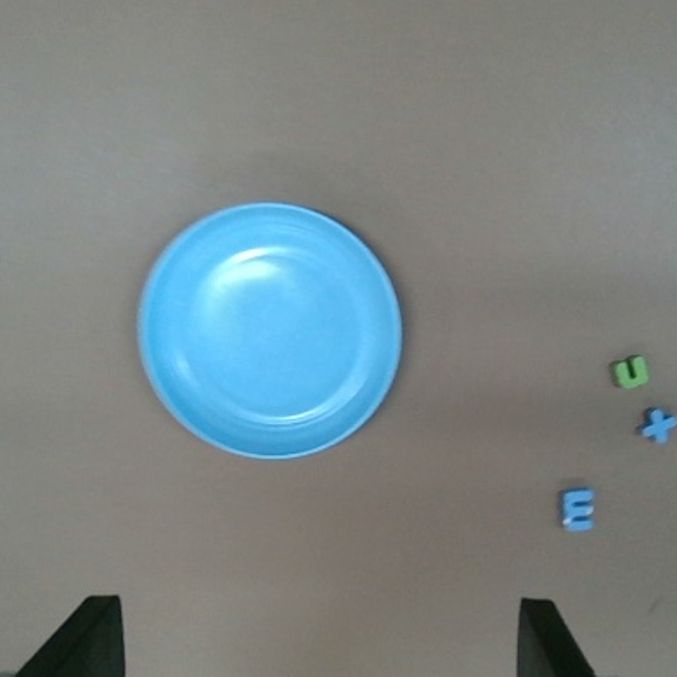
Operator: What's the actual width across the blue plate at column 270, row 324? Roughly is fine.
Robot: Around 0.20 m across.
